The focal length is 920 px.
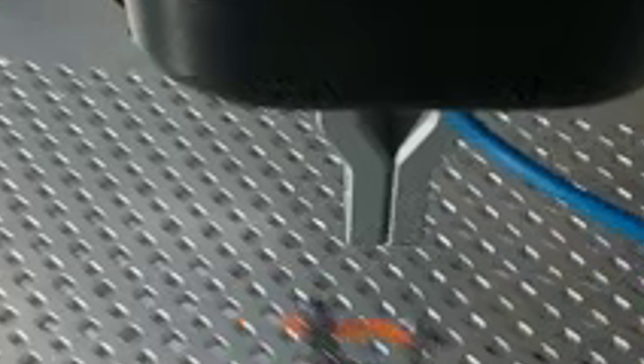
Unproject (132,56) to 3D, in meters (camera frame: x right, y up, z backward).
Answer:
(-0.106, 0.071, -0.516)

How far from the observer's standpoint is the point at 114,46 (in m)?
0.521

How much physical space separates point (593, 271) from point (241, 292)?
0.160 meters

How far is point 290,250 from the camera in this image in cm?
43.4

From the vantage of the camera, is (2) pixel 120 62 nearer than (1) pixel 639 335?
No

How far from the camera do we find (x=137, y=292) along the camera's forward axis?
1.401ft

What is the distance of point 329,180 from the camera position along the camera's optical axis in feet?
1.497

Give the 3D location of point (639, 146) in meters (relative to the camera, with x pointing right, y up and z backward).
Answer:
(0.156, 0.017, -0.456)

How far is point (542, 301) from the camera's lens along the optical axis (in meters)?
0.410

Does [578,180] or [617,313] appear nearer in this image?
[617,313]

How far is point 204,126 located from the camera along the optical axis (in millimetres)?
483

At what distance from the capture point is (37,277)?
43.4cm

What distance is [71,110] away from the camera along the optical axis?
0.494 m

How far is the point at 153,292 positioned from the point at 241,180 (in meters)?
0.072

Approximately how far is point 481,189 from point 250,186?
114mm

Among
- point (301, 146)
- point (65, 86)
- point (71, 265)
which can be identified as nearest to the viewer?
point (71, 265)

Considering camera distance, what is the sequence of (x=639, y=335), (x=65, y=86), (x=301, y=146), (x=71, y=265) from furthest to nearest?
1. (x=65, y=86)
2. (x=301, y=146)
3. (x=71, y=265)
4. (x=639, y=335)

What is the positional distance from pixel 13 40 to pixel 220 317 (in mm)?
223

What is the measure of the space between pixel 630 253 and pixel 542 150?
2.70 inches

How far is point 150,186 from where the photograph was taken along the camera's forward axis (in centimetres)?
46.3

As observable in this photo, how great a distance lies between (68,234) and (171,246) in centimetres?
5.3

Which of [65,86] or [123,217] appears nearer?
[123,217]

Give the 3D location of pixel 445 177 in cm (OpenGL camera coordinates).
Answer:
(6.1, 0.2, -45.4)
